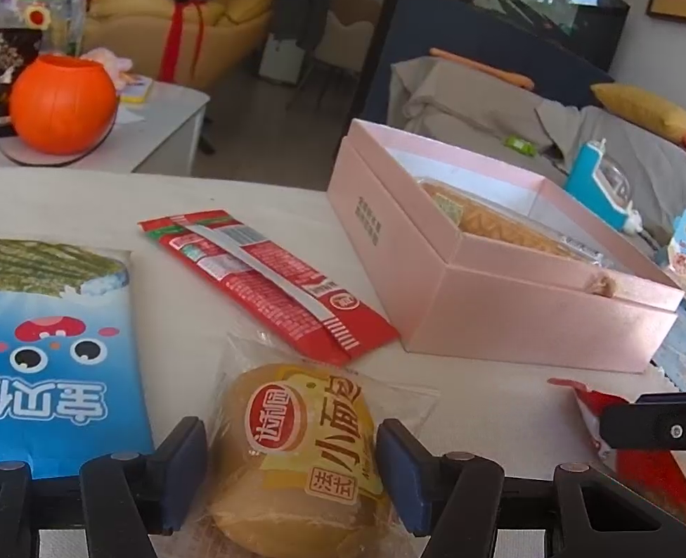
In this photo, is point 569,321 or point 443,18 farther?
point 443,18

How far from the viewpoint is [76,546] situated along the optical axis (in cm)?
11.2

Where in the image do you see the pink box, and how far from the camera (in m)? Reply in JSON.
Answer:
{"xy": [496, 293], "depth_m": 0.249}

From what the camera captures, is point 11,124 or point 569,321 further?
point 11,124

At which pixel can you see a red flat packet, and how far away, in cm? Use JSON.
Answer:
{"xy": [272, 279], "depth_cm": 25.5}

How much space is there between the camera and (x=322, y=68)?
379.2cm

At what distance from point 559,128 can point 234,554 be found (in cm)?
195.8

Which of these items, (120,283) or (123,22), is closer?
(120,283)

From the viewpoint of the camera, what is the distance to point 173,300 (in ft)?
0.756

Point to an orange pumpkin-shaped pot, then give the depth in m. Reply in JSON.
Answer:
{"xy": [62, 104], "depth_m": 0.566}

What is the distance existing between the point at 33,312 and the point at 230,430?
9.6cm

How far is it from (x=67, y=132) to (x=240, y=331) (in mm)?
513

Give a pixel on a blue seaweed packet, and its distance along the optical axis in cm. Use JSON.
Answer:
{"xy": [17, 357], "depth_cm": 14.9}

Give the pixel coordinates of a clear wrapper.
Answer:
(300,462)

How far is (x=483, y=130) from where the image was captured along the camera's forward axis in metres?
1.736

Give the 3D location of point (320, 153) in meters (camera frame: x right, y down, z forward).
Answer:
(-0.104, -0.609, 2.514)

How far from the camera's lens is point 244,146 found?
2.243 metres

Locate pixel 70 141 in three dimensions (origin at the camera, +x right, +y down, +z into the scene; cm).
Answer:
(-34.4, -18.2, 59.5)

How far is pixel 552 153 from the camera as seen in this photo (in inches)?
70.68

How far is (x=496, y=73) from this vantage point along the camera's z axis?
182.5cm

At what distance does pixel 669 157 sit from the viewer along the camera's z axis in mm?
1308

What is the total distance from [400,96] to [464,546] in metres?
1.946
